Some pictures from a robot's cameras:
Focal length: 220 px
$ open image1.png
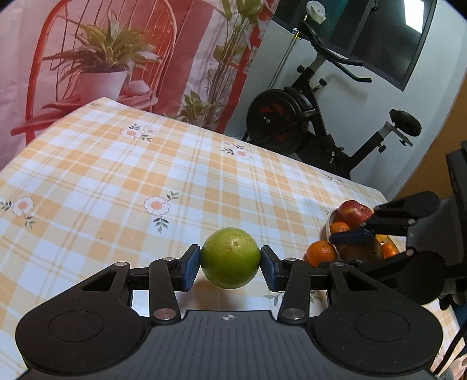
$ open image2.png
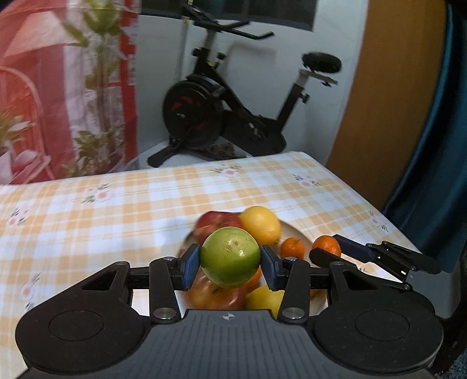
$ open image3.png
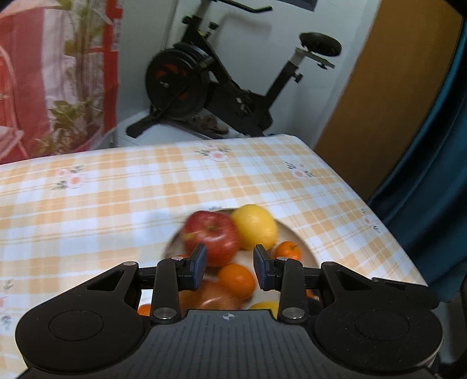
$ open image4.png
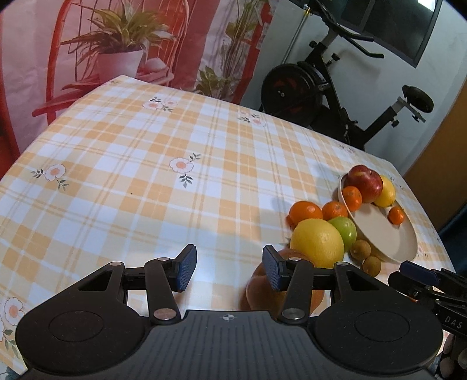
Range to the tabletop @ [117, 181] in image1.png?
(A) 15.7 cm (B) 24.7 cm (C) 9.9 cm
B
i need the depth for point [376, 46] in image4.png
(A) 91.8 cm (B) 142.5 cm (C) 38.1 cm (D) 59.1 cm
A
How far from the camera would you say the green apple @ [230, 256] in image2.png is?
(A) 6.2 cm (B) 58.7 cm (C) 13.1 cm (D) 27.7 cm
C
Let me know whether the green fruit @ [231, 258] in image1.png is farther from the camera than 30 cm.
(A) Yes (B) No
B
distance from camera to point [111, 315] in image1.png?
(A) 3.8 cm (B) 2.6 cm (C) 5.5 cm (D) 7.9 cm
C
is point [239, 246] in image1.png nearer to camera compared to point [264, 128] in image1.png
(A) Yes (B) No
A
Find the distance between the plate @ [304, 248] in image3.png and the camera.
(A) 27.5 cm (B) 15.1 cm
A
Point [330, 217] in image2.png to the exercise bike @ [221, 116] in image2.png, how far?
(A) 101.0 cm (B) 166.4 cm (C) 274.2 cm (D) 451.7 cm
A
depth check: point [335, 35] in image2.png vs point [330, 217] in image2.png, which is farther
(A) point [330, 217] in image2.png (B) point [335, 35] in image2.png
B
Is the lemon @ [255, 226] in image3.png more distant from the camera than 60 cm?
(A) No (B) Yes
A
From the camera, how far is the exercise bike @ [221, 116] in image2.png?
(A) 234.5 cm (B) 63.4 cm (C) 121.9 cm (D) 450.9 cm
C
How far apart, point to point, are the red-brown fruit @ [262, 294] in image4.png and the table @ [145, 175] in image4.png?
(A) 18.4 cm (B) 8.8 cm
A
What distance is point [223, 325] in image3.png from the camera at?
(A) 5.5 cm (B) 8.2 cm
A
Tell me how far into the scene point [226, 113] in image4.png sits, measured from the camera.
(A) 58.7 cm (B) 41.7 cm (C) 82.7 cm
B
